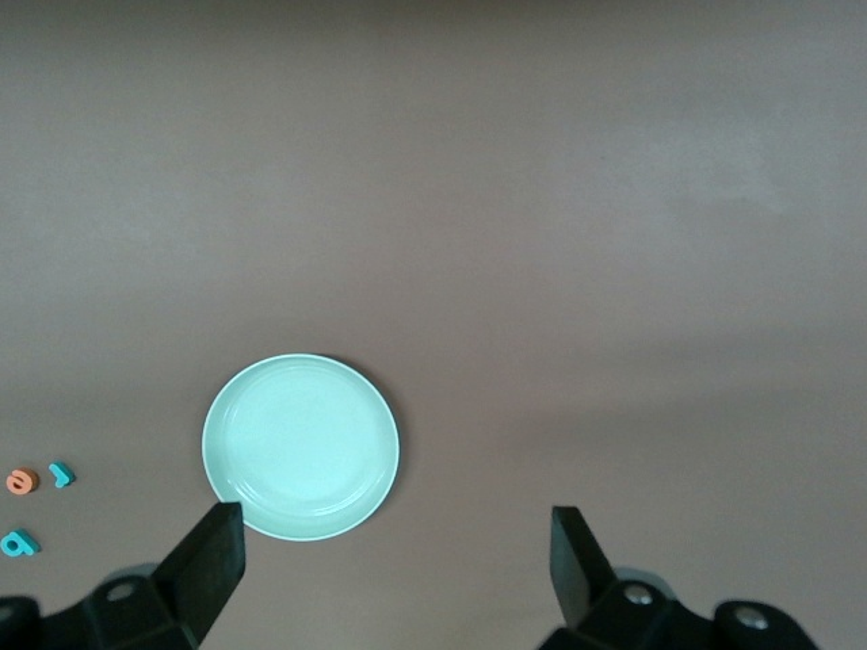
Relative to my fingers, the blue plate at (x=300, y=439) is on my left.
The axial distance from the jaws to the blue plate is 380mm.
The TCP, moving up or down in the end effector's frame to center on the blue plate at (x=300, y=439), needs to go 103mm down.
